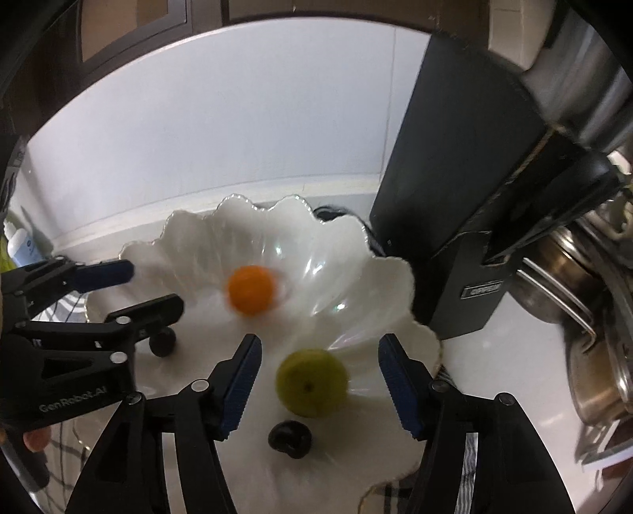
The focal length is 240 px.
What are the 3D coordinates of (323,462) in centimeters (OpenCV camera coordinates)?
(0.2, 12.5, 12.5)

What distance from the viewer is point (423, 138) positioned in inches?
5.32

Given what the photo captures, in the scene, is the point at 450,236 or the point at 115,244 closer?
the point at 450,236

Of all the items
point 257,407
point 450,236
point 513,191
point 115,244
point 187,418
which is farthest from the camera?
point 115,244

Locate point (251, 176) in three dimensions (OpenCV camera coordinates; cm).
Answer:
(-8.0, -11.2, 26.3)

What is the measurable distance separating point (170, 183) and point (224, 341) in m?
0.202

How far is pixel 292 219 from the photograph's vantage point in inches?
8.83

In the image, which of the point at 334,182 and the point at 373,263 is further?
the point at 334,182

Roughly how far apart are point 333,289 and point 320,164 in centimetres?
15.1

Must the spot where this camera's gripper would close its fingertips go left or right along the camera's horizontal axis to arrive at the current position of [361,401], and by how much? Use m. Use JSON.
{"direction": "right", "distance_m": 0.027}

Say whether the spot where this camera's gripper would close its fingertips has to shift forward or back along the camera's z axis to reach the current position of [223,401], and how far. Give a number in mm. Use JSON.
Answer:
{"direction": "back", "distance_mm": 61}

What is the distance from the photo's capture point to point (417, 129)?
0.455 ft

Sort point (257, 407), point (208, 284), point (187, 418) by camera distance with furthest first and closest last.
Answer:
point (208, 284) → point (257, 407) → point (187, 418)

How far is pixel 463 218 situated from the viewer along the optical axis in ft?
0.364

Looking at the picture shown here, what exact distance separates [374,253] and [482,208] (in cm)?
10.6

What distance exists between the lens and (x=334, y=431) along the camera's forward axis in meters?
0.141

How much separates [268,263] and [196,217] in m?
0.089

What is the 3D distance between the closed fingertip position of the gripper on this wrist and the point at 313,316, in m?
0.084

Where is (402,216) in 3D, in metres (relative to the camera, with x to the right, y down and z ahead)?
(0.067, -0.045, 0.189)

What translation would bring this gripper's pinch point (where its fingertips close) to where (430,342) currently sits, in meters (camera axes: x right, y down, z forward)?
(0.066, 0.006, 0.004)

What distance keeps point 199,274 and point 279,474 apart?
19.7cm

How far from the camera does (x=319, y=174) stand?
275mm

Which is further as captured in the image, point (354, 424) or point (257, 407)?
point (257, 407)

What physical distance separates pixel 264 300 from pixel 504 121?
209 millimetres

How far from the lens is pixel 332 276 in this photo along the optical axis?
0.693 ft

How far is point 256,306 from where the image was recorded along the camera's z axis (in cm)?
20.9

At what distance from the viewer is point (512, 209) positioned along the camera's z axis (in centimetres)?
8.9
